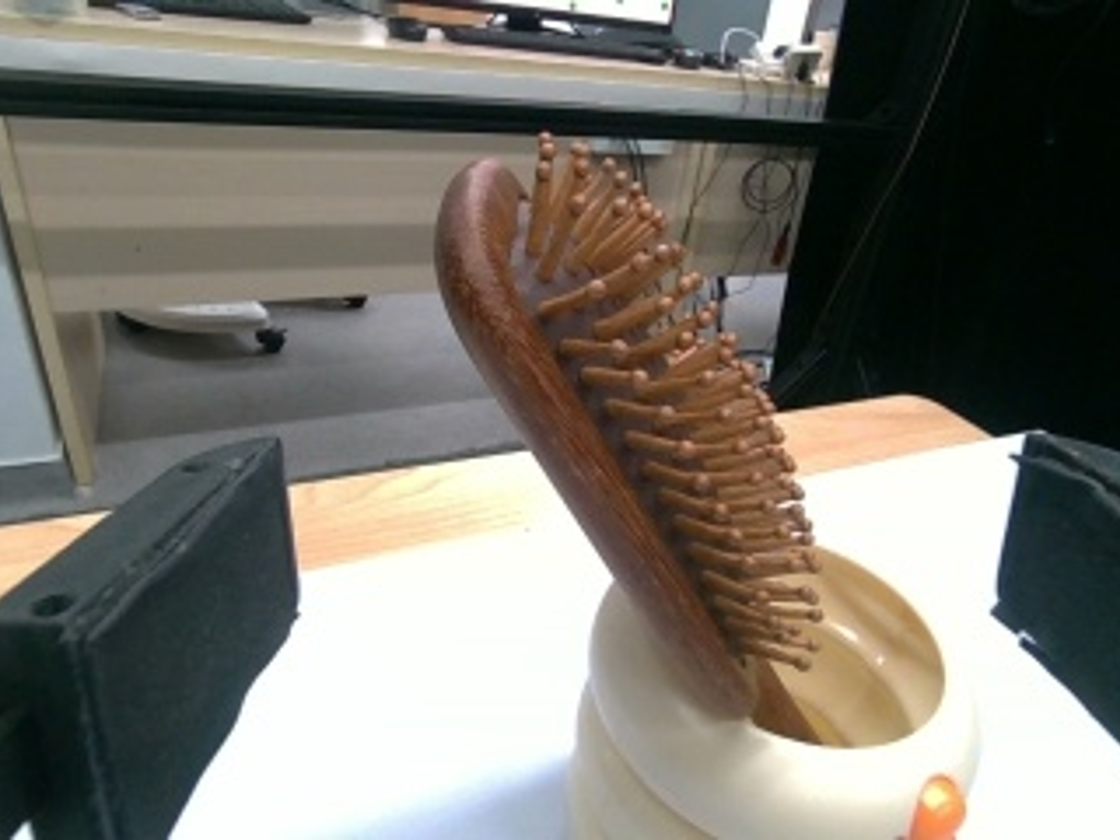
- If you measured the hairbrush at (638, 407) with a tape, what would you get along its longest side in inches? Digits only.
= 4.5
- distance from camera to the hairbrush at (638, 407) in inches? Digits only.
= 5.0
